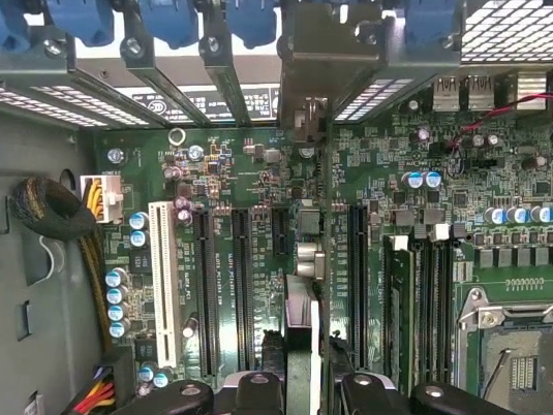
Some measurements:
What distance is point x=145, y=159 from the camera at, in centimetres? Leave out the unit.
21.5
What distance is point x=388, y=401 from the camera at, in centimetres? Leave out the unit.
9.3
What distance is point x=459, y=197 from the camera at, in centimetres? Leave out the unit.
21.9
What distance is point x=375, y=189 from the camera at, in centimetres? Leave out the unit.
21.8
What distance is point x=49, y=60 from the camera at, in centimetres? Leave out the unit.
10.6
What distance is point x=213, y=234 from the camera at, in centimetres? Leave out the unit.
21.7
Tell me how far into the scene point x=471, y=219 sits, measured from the camera. I need it in centimetres. Leave out the unit.
22.0
